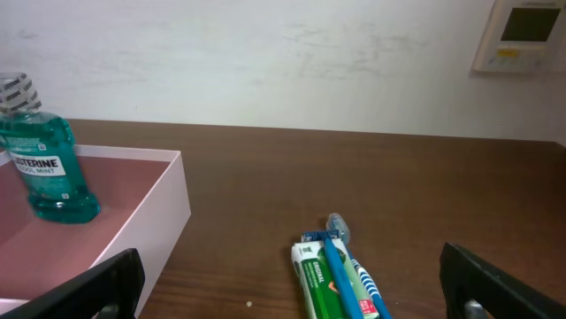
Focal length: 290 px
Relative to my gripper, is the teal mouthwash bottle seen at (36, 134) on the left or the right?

The answer is left.

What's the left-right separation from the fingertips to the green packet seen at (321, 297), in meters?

That's 0.034 m to the right.

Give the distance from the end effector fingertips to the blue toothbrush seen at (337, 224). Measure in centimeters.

It's 24.5 cm.

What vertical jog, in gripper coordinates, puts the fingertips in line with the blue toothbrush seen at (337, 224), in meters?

Move the gripper 0.133 m down.

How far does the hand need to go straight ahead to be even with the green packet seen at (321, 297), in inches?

Something like 3.9 in.

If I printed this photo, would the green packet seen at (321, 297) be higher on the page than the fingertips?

No.

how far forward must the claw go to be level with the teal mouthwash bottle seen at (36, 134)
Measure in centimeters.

Approx. 19.5 cm.

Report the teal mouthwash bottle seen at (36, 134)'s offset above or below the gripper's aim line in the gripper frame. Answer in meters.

Shift 0.025 m down.

